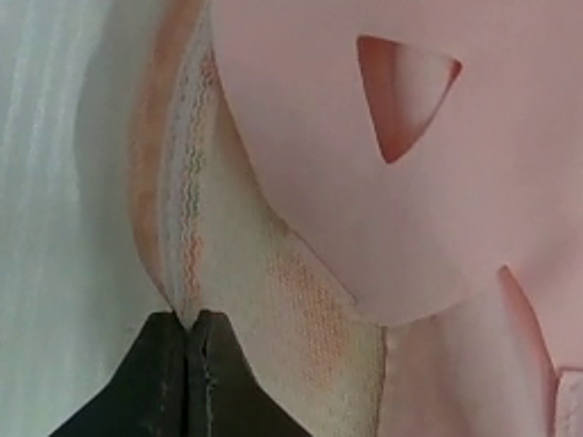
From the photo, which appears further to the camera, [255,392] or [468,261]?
[468,261]

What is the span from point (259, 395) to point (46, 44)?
0.070m

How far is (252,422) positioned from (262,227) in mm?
60

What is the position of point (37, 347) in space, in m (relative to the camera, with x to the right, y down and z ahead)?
(-0.045, 0.023, 0.152)

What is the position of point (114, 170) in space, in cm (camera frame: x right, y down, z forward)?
(-3.0, -0.8, 14.9)

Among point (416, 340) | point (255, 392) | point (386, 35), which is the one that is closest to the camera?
point (255, 392)

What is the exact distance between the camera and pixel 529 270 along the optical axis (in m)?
0.156

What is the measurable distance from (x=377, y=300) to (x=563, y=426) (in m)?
0.043

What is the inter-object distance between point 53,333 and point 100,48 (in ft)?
0.165

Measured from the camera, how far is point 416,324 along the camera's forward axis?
160 millimetres

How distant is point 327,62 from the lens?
0.140 metres

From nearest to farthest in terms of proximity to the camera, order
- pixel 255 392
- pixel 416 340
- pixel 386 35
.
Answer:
pixel 255 392, pixel 386 35, pixel 416 340

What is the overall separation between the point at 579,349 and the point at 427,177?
45mm

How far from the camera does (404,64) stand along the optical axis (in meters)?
0.142

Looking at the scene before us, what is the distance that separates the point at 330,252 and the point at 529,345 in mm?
39

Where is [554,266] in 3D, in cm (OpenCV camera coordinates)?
(4.4, 0.8, 15.7)

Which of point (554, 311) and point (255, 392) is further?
point (554, 311)

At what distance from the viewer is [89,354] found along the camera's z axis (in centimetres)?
15.6

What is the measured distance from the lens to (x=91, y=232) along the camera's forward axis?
0.494 ft

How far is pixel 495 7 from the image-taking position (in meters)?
0.141

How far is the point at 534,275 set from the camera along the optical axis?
157 millimetres

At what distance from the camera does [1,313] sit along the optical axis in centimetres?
14.8
